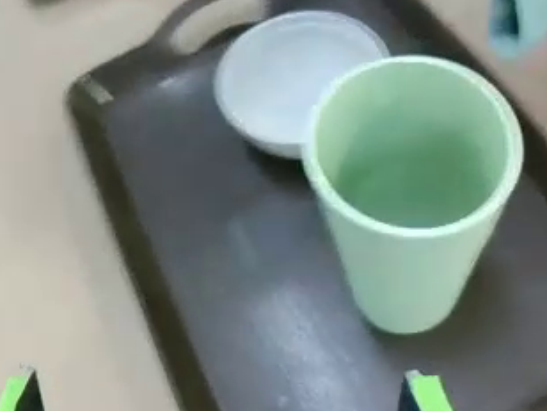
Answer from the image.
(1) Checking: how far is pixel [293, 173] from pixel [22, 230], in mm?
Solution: ~212 mm
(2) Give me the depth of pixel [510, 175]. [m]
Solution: 0.242 m or so.
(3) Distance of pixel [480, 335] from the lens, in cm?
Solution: Its depth is about 37.3 cm.
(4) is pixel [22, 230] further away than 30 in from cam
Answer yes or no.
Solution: No.
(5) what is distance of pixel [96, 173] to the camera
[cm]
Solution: It's 44.9 cm away.
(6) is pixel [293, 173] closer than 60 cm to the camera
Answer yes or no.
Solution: Yes.
